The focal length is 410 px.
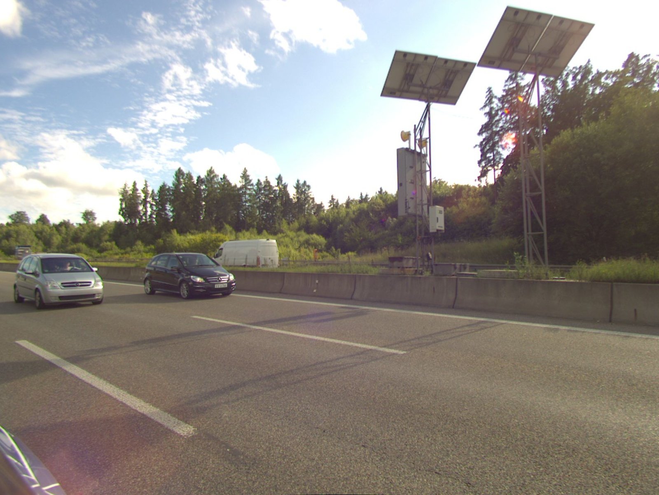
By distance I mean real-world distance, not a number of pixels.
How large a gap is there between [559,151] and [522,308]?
2359cm

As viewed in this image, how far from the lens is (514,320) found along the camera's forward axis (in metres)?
8.83

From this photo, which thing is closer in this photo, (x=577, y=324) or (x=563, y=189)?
(x=577, y=324)

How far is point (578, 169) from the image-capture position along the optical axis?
88.5ft

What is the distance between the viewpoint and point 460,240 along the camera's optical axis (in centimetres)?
4409

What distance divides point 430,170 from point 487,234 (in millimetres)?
31763

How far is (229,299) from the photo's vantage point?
14101 mm

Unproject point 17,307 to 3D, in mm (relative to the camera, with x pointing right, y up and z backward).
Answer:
(-9668, -1813, -13128)

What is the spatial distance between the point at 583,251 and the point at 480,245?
11.8 metres

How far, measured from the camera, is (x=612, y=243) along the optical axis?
28.6m

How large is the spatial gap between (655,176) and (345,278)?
22.5 meters

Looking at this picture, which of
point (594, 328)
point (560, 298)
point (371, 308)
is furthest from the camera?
point (371, 308)

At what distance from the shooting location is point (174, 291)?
1487 cm

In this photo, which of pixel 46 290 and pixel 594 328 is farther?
pixel 46 290

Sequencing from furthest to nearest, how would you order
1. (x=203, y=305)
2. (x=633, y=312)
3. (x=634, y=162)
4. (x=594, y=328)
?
1. (x=634, y=162)
2. (x=203, y=305)
3. (x=633, y=312)
4. (x=594, y=328)

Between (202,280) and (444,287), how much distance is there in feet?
29.6

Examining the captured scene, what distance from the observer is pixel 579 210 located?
1077 inches

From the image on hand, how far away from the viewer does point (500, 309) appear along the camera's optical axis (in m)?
9.83

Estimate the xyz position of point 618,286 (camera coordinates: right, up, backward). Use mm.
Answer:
(6047, -785, -8379)

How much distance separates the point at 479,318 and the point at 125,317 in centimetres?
848

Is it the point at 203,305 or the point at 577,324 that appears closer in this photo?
the point at 577,324

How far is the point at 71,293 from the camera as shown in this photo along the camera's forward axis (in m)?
13.4

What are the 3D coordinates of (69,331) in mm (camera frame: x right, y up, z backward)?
(-5301, -1665, -8581)
